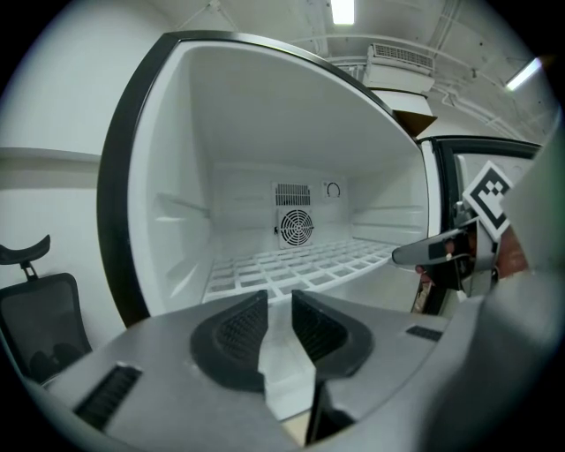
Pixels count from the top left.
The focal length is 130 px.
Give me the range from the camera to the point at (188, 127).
79 millimeters
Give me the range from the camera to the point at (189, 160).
94 millimeters
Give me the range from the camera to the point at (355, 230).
339 millimeters
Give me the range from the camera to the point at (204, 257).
145 millimeters
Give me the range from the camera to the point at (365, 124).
131 millimeters
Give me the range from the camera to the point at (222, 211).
233 millimeters
